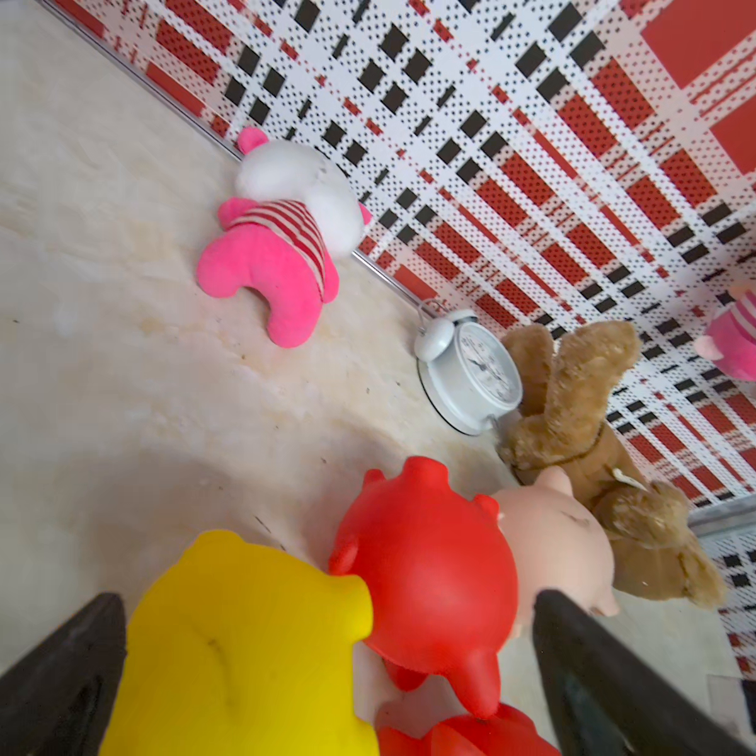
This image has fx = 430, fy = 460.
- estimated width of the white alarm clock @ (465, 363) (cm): 11.7
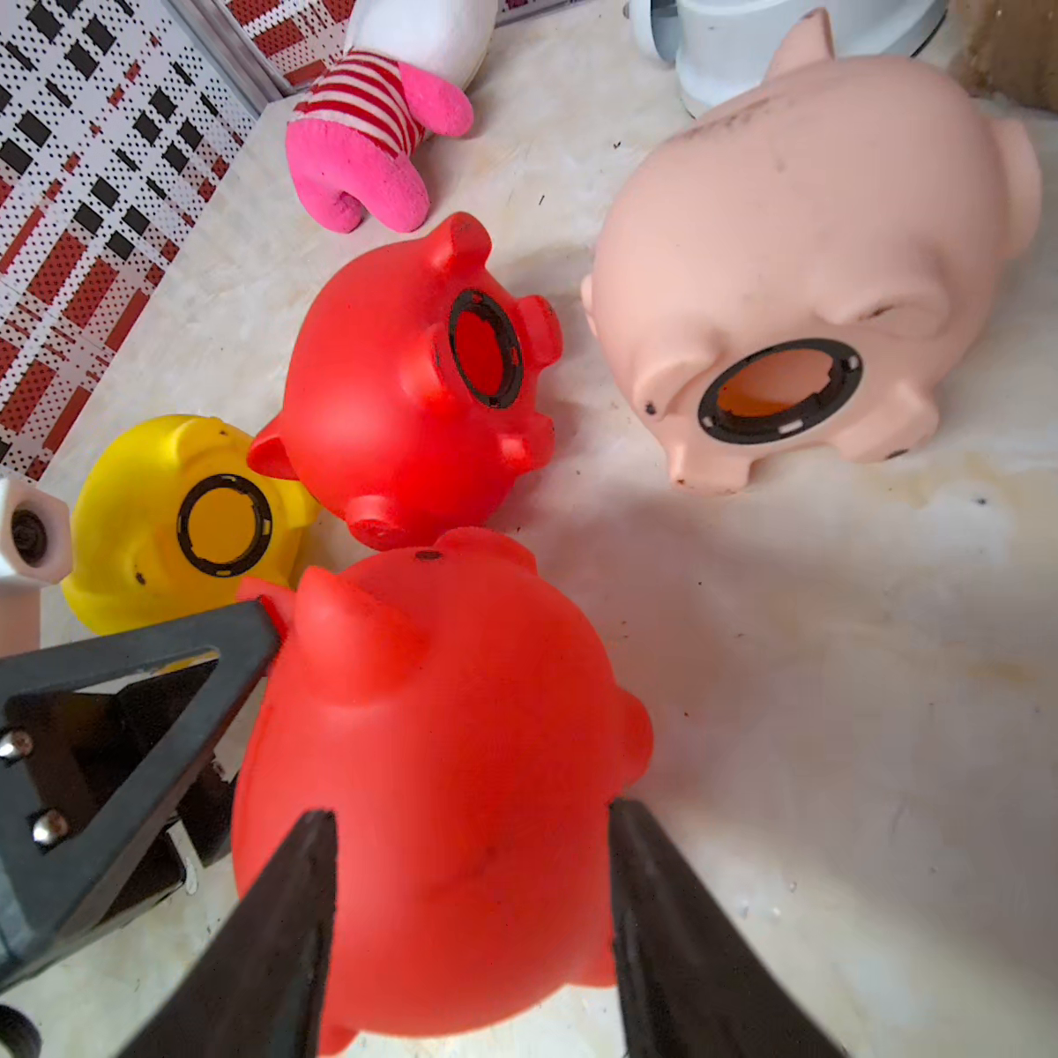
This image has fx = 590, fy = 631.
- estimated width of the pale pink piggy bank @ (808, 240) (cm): 10.5
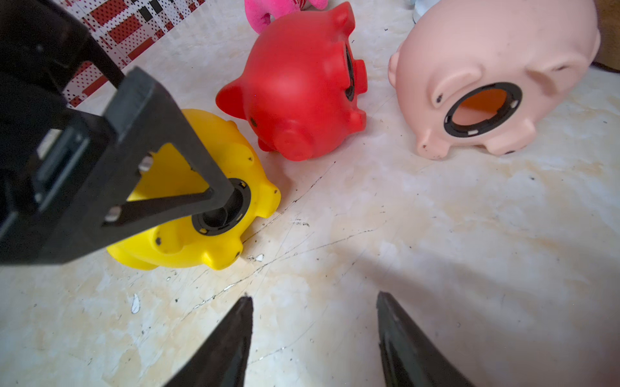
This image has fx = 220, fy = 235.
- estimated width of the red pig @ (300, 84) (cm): 14.1
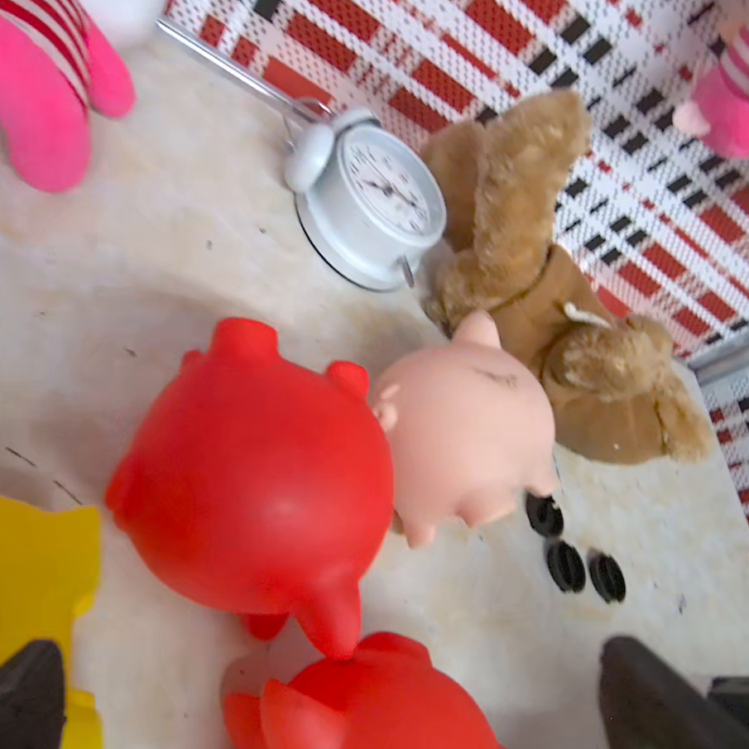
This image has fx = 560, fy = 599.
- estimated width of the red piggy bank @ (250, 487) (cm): 10.8
